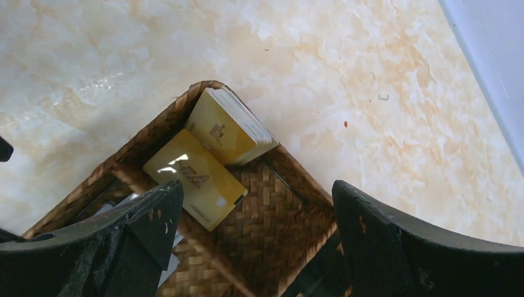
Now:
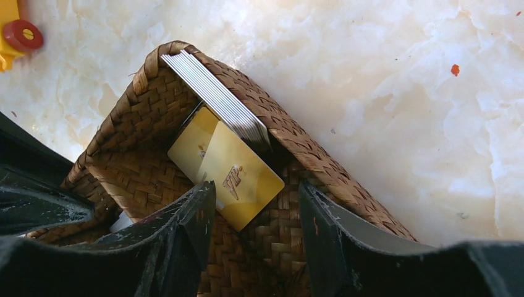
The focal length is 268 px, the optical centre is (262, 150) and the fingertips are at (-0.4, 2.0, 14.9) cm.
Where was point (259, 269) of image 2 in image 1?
[225, 262]
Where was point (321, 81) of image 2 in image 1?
[275, 119]
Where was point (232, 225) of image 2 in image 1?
[203, 225]
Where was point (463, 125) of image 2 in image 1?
[349, 155]
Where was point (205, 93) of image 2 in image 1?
[240, 120]
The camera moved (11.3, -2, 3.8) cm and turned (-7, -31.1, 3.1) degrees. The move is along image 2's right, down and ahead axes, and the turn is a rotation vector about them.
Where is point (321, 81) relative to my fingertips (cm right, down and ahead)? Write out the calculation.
Same point in image 1: (275, 119)
Lens distortion: small
Corrected for the turn = (275, 119) rotated by (7, 31.1, -3.1) degrees = (441, 69)
Shift in x = 441 − 321 = 120 px
Pixels from centre = 441 − 262 = 179 px
Depth = (focal length × move right − pixels from centre × move ahead) / shift = (268 × 11.3 − 179 × 3.8) / 120 = (3028.4 − 680.2) / 120 = 2348.2 / 120 = 19.6 cm
Right of the camera = (x − centre x) × depth / focal length = (321 − 262) × 19.6 / 268 = 4.3 cm
Down from the camera = (y − centre y) × depth / focal length = (81 − 150) × 19.6 / 268 = -5.0 cm
Offset = (right, down, depth) − fingertips = (4.3, -5.0, 19.6) − (-0.4, 2.0, 14.9) = (4.7, -7.0, 4.7) cm
Between the fingers? no
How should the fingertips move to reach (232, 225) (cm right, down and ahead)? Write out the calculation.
Same point in image 1: (203, 225)
Lens distortion: small
Corrected for the turn = (203, 225) rotated by (7, 31.1, -3.1) degrees = (356, 191)
Shift in x = 356 − 232 = 124 px
Pixels from centre = 356 − 262 = 94 px
Depth = (focal length × move right − pixels from centre × move ahead) / shift = (268 × 11.3 − 94 × 3.8) / 124 = (3028.4 − 357.2) / 124 = 2671.2 / 124 = 21.5 cm
Right of the camera = (x − centre x) × depth / focal length = (232 − 262) × 21.5 / 268 = -2.4 cm
Down from the camera = (y − centre y) × depth / focal length = (225 − 150) × 21.5 / 268 = 6.0 cm
Offset = (right, down, depth) − fingertips = (-2.4, 6.0, 21.5) − (-0.4, 2.0, 14.9) = (-2.0, 4.0, 6.6) cm
Between the fingers? no
